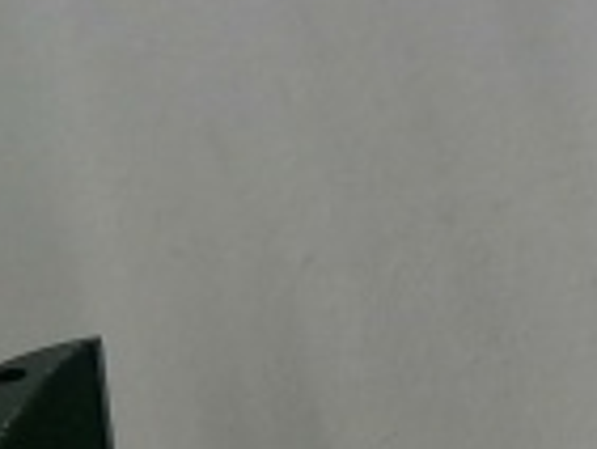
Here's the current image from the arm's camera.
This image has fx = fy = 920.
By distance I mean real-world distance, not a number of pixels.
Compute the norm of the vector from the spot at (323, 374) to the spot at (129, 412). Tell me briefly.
approx 41 millimetres
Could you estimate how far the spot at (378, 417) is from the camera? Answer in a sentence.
It's 192 millimetres away.
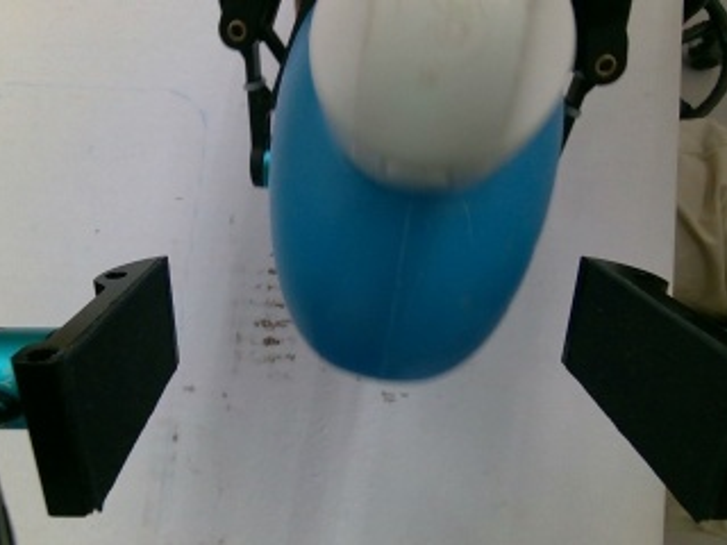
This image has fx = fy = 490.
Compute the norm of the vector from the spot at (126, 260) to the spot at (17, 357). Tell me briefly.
approx 278 millimetres
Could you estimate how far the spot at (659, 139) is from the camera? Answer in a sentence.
It's 319 millimetres away.
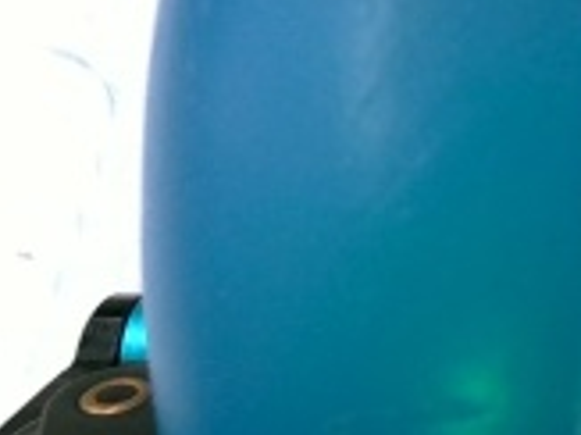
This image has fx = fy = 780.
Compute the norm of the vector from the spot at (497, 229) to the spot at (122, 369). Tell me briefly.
approx 53 millimetres
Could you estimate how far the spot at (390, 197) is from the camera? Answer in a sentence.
It's 56 millimetres away.
